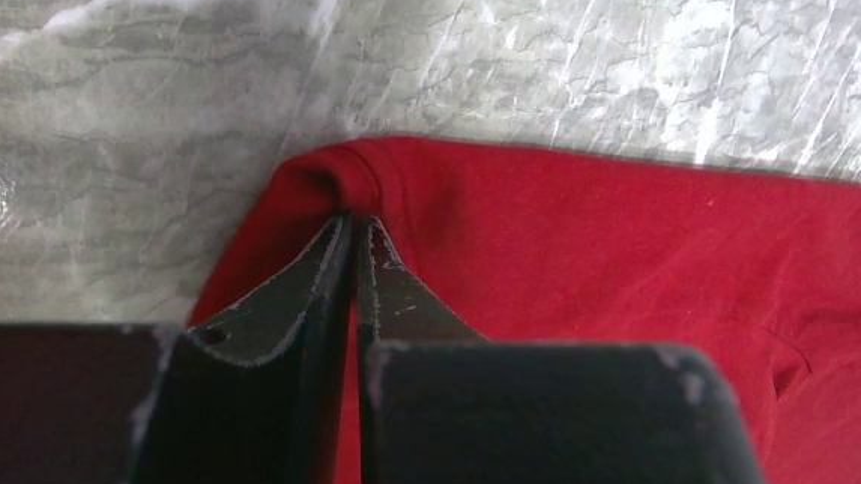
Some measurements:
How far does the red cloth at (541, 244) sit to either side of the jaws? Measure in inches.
Right by 2.2 inches.
